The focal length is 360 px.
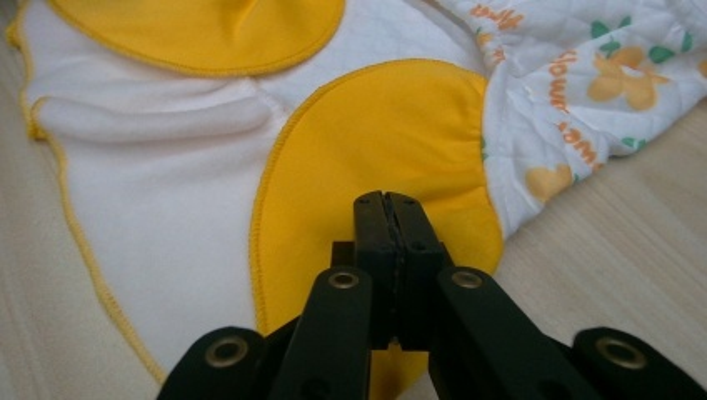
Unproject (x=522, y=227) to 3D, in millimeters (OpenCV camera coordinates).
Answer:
(57, 9, 120)

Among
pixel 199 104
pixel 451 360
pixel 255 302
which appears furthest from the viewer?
pixel 199 104

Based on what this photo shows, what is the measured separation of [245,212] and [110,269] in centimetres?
4.5

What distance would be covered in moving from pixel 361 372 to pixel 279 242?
5.2 centimetres

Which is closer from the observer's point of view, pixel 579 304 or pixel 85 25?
pixel 579 304

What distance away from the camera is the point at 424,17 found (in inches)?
6.27

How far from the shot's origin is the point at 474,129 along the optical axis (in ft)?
0.359

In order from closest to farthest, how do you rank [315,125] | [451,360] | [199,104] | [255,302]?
[451,360], [255,302], [315,125], [199,104]

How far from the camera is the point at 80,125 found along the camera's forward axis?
13.4cm

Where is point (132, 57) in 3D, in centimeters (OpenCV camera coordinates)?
(-9.1, -5.9, 14.9)

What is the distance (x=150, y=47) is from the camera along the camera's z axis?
0.488ft

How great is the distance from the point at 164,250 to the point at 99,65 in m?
0.091

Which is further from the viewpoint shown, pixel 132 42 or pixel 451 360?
pixel 132 42

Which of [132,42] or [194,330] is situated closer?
[194,330]

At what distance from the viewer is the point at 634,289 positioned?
0.112 metres

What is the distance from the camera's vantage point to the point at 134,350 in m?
0.104

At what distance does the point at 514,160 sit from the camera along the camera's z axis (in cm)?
12.4

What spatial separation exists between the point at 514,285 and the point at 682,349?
0.049 metres

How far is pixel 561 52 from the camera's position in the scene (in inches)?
5.79

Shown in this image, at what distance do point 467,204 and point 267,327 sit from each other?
0.061m

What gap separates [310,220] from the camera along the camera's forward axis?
3.79 inches

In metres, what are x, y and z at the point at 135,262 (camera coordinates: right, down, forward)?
(-0.069, 0.020, 0.115)

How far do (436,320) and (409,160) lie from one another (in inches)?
1.90
